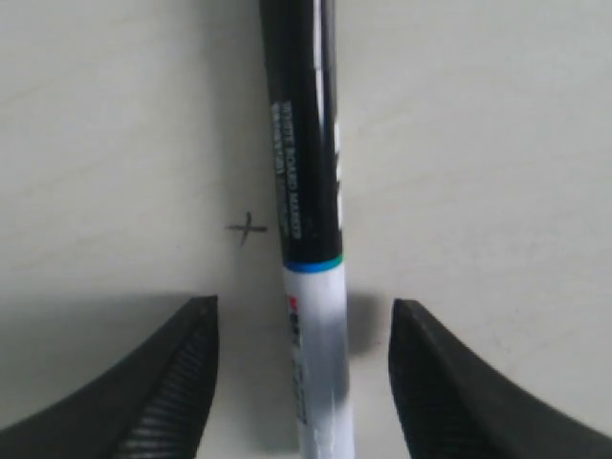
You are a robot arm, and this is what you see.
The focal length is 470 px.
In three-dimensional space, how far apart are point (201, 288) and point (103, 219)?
3.0 cm
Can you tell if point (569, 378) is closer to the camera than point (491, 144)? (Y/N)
N
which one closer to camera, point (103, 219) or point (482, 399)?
Point (482, 399)
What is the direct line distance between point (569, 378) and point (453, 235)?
5.8 cm
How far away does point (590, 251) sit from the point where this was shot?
12.2 cm
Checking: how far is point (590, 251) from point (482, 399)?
6.8 cm
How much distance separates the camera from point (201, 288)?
12.5 cm
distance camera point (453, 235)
12.1 cm
